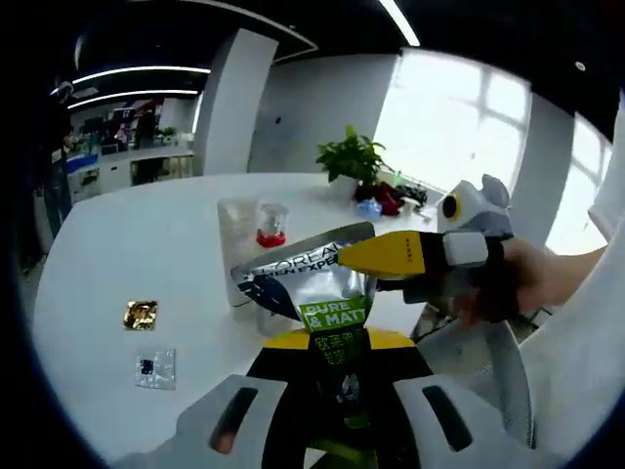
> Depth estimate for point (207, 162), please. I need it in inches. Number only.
86.9
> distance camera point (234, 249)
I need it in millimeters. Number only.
225
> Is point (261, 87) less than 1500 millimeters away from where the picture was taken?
Nope.
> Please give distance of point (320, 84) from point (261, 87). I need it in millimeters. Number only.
846
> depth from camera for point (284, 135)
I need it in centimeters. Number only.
285.1
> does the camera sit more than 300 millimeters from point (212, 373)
Nope.
